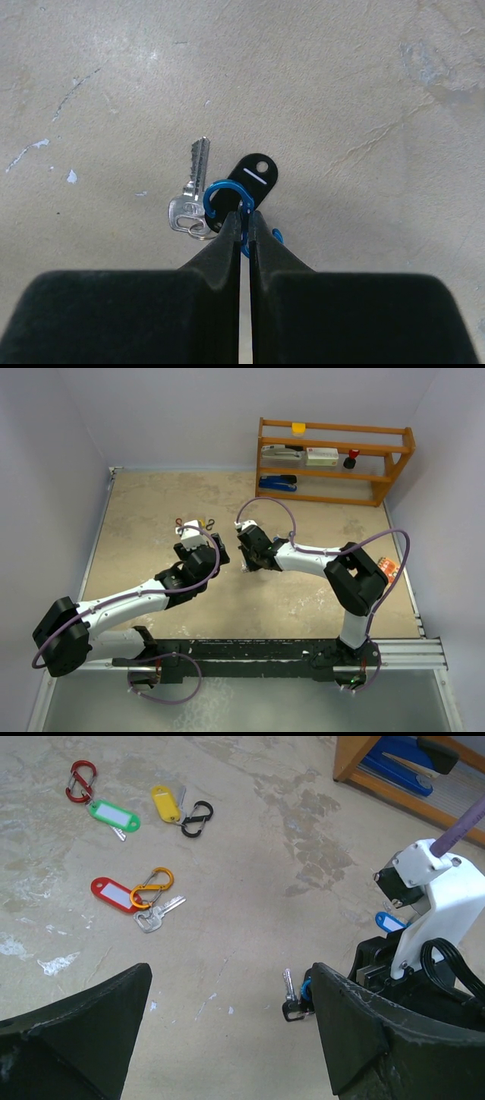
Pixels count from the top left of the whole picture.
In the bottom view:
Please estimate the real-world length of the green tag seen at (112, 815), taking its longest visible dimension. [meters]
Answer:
0.051 meters.
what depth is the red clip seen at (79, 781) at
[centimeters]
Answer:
29.6 centimeters.
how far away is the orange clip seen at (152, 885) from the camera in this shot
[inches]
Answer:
11.5 inches.
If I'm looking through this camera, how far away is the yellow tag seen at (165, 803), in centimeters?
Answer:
31.8 centimeters.
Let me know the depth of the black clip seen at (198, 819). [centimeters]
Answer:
32.5 centimeters.
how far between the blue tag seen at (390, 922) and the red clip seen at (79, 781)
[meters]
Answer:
0.387 meters.
